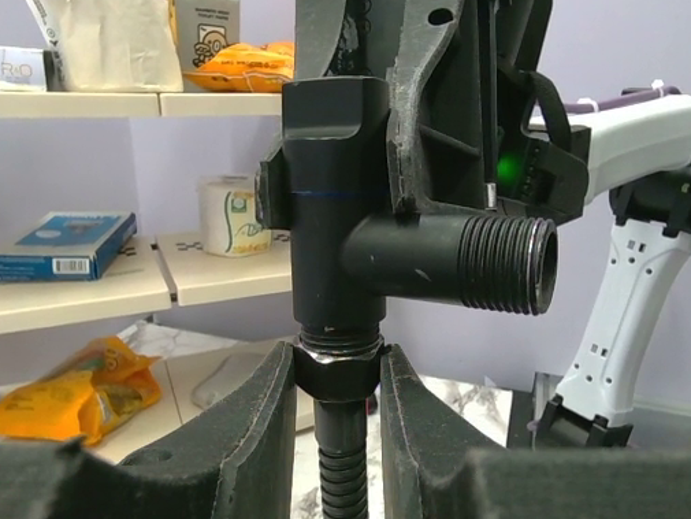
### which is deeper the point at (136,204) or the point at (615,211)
The point at (136,204) is the farther one.

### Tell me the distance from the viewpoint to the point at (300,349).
The camera is 13.8 centimetres from the point at (300,349).

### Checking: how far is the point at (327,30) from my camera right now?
Depth: 18.0 centimetres.

